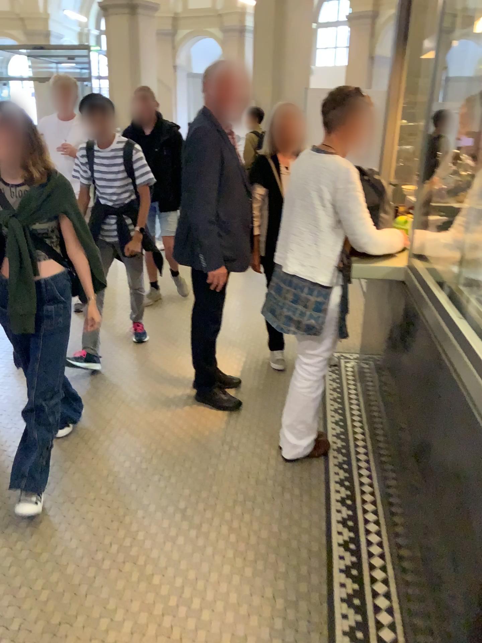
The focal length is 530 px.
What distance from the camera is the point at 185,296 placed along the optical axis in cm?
466

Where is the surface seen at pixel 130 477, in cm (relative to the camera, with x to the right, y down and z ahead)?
(-50, 71, 241)

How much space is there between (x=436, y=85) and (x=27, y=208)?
1556 millimetres

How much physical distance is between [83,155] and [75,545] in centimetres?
233

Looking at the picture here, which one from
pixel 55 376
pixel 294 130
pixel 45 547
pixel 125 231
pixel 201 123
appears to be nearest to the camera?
pixel 45 547

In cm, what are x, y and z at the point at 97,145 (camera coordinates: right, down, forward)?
(-87, -105, 323)

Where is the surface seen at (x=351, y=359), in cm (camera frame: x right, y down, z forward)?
(73, 26, 357)

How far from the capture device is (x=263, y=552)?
200 cm

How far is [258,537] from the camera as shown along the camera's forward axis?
2.08m

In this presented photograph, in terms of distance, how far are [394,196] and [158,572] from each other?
1.74 m

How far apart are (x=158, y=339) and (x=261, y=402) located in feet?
3.68

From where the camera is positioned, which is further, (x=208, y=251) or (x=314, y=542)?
(x=208, y=251)

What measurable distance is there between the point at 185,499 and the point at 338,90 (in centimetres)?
177

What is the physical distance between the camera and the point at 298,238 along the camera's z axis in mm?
2152

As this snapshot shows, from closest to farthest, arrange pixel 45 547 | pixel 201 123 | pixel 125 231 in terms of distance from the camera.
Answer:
1. pixel 45 547
2. pixel 201 123
3. pixel 125 231

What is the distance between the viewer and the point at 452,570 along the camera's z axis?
120cm

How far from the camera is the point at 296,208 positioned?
2143 millimetres

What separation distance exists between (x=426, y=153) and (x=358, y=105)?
34cm

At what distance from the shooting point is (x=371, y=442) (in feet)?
8.86

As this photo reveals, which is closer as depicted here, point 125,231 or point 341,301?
point 341,301

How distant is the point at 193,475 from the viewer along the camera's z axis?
2.44 meters

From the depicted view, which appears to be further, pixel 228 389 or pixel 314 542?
pixel 228 389

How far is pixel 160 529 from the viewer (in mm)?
2104
